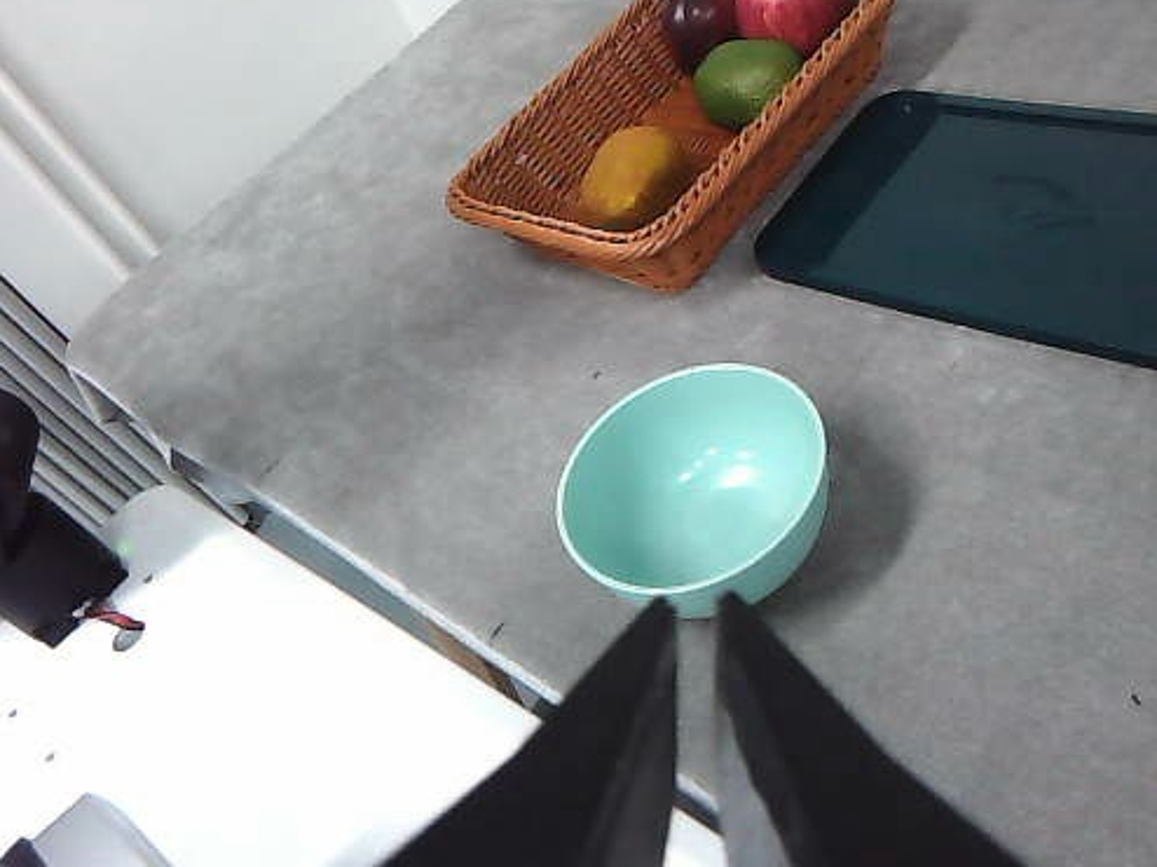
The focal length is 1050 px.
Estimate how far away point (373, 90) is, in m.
0.947
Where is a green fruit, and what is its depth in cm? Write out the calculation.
Location: (745, 80)
Edge pixels: (704, 114), (779, 40)
Size in the image = √((779 - 704)² + (114 - 40)²) = 105 px
Actual size ≈ 6.3 cm
Distance = focal length × actual size / size in the image = 1050 × 6.3 / 105 = 63.0 cm
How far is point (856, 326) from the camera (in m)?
0.547
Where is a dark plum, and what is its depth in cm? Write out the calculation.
Location: (699, 22)
Edge pixels: (666, 36), (733, 3)
Size in the image = √((733 - 666)² + (36 - 3)²) = 75 px
Actual size ≈ 5.1 cm
Distance = focal length × actual size / size in the image = 1050 × 5.1 / 75 = 71.4 cm
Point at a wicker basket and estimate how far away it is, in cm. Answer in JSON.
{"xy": [675, 104], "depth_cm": 73.1}
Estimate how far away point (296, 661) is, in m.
0.525
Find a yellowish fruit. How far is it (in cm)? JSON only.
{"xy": [631, 176], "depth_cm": 61.0}
